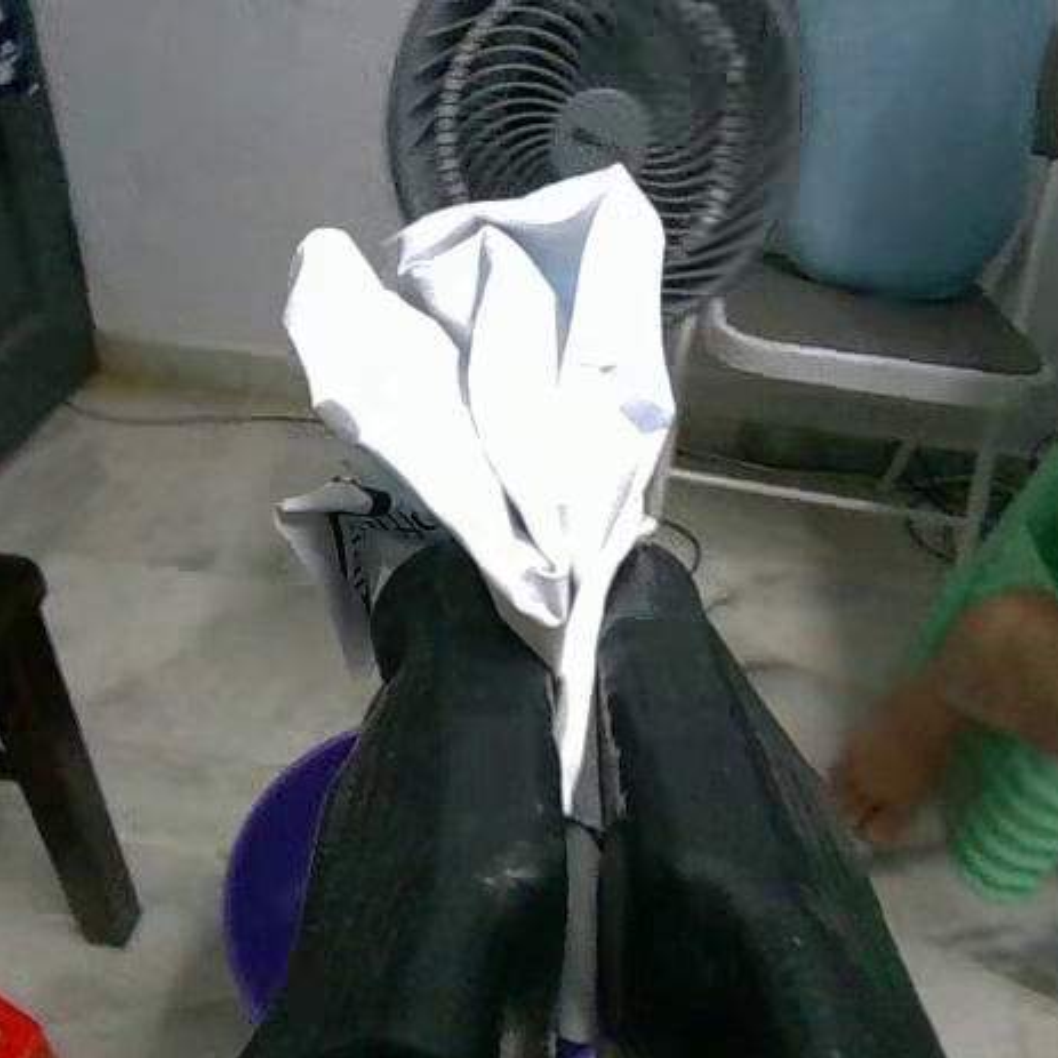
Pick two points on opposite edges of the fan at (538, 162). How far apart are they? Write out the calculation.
True span ≈ 24.4 cm
Endpoints: (391, 162), (791, 162)
Span in the image = 791 − 391 = 400 px
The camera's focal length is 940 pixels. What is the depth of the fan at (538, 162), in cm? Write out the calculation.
Distance = focal length × true span / span in the image = 940 × 24.4 / 400 = 57.3 cm
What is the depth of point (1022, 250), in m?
1.145
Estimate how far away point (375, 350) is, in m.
0.084
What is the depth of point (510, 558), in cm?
7.2
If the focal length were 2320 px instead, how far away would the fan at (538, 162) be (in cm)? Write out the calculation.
Distance = focal length × true span / span in the image = 2320 × 24.4 / 400 = 141.5 cm
